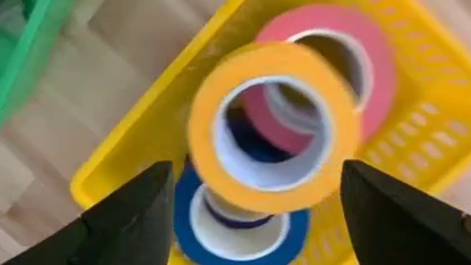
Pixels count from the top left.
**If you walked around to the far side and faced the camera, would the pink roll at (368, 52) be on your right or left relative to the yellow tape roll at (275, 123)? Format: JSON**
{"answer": "left"}

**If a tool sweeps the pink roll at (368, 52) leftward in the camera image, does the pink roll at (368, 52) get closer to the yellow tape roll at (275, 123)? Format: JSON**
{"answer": "yes"}

